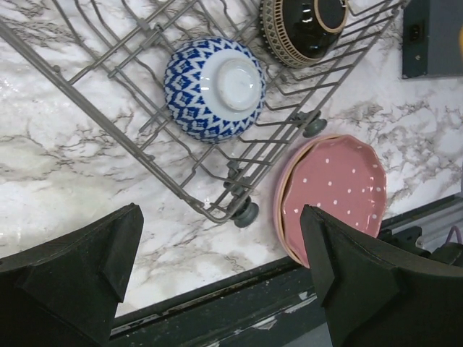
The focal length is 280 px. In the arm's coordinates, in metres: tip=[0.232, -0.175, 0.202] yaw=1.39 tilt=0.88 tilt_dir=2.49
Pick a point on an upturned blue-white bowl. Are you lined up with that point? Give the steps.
Upturned blue-white bowl: pixel (213, 87)
Spot straight below the gripper: (171, 189)
Error right in the image ≈ 0.051 m
Error up in the image ≈ 0.089 m
Image right, in the arm's axes = (cos(yaw), sin(yaw)) = (cos(1.39), sin(1.39)) = (0.180, 0.984)
Image up, in the arm's axes = (-sin(yaw), cos(yaw)) = (-0.984, 0.180)
Move = error right · image right + error up · image up = 0.051 · (0.180, 0.984) + 0.089 · (-0.984, 0.180) = (-0.078, 0.066) m
Target = tip + move = (0.232, -0.175) + (-0.078, 0.066) = (0.154, -0.109) m
Distance to move = √((-0.078)² + 0.066²) = 0.102 m
Lined up (within 0.02 m)? 0.102 ≥ 0.02, so no
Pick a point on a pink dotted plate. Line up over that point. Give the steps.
Pink dotted plate: pixel (336, 196)
Spot straight below the gripper: (171, 189)
Error right in the image ≈ 0.265 m
Error up in the image ≈ -0.039 m
Image right, in the arm's axes = (cos(yaw), sin(yaw)) = (cos(1.39), sin(1.39)) = (0.180, 0.984)
Image up, in the arm's axes = (-sin(yaw), cos(yaw)) = (-0.984, 0.180)
Move = error right · image right + error up · image up = 0.265 · (0.180, 0.984) + (-0.039) · (-0.984, 0.180) = (0.086, 0.254) m
Target = tip + move = (0.232, -0.175) + (0.086, 0.254) = (0.318, 0.079) m
Distance to move = √(0.086² + 0.254²) = 0.268 m
Lined up to begin with (within 0.02 m)? 0.268 ≥ 0.02, so no
